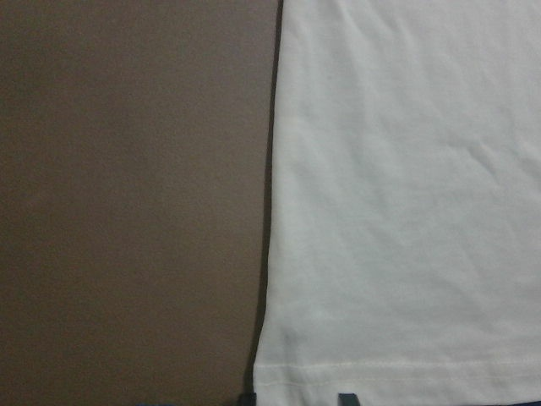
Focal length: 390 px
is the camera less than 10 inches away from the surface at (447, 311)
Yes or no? Yes
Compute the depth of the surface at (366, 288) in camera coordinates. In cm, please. The z-distance from the camera to the surface at (366, 288) is 16.7 centimetres.
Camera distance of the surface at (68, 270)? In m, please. The surface at (68, 270) sits 0.138 metres from the camera.
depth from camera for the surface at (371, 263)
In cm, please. The surface at (371, 263) has a depth from the camera of 16.9 centimetres.
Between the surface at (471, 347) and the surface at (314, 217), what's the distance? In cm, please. The segment joining the surface at (471, 347) and the surface at (314, 217) has a length of 9.6 centimetres.
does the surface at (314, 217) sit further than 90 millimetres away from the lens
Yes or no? Yes
